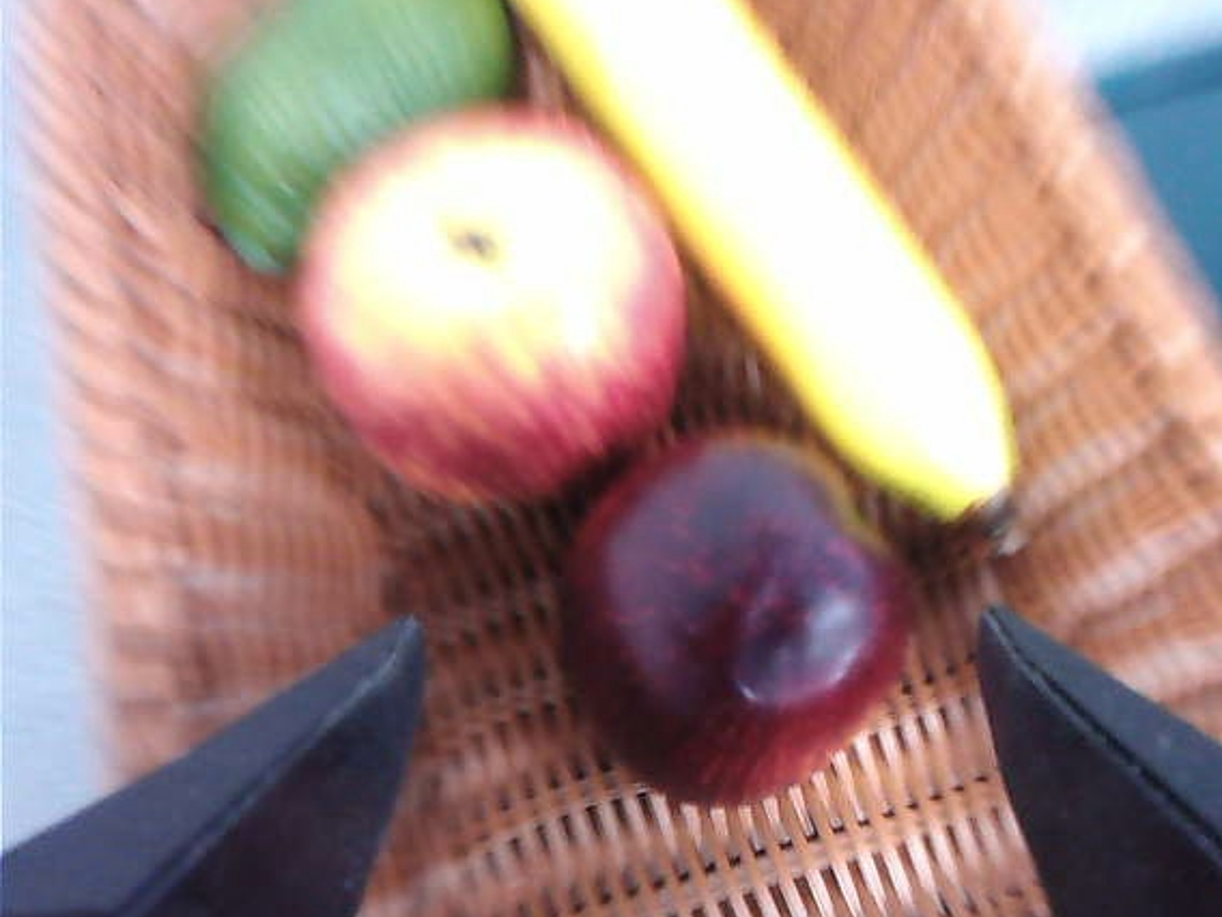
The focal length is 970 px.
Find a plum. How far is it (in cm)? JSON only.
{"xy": [732, 631], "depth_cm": 14.9}
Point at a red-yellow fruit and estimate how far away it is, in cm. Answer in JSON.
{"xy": [491, 298], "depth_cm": 16.2}
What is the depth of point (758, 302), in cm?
19.7
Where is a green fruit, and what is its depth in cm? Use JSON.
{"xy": [356, 72], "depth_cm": 19.8}
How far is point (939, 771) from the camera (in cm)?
19.8
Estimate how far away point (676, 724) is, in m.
0.15
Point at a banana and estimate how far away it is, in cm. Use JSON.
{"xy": [732, 168], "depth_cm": 19.7}
